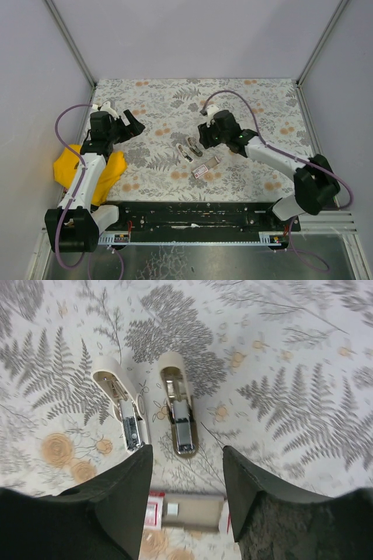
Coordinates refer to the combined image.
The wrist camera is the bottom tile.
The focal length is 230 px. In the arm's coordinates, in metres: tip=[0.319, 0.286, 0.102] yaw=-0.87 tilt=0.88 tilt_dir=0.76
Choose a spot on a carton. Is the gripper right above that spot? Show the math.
Carton: pixel (192, 512)
Where the gripper would land: (195, 440)
Error right in the image: about -0.005 m
Error up in the image: about -0.080 m
Image right, in the arm's axes = (cos(yaw), sin(yaw)) = (cos(-0.87), sin(-0.87)) = (0.645, -0.764)
Image up, in the arm's axes = (-sin(yaw), cos(yaw)) = (0.764, 0.645)
Move = error right * image right + error up * image up = -0.005 * (0.645, -0.764) + (-0.080) * (0.764, 0.645) = (-0.064, -0.048) m
Goal = tip + move = (0.319, 0.286) + (-0.064, -0.048) = (0.255, 0.238) m
Distance to move = sqrt((-0.064)^2 + (-0.048)^2) = 0.080 m
Lined up (within 0.02 m)? 0.080 >= 0.02, so no
